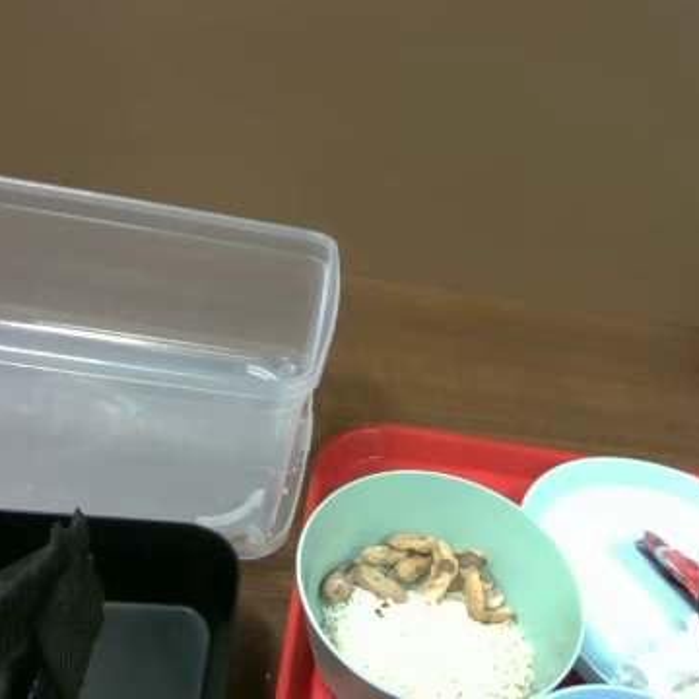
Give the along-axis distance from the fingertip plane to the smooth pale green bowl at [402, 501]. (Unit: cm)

17.3 centimeters.

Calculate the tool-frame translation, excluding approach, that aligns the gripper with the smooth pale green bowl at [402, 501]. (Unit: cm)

Right 0.1 centimeters and down 12.9 centimeters.

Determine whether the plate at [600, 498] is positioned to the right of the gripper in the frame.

Yes.

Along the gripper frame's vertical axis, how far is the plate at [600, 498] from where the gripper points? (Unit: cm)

Down 17.5 centimeters.

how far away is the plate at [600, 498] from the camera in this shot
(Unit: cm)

38.1 centimeters.

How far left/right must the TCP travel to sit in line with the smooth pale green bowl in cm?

Right 0.1 centimeters.

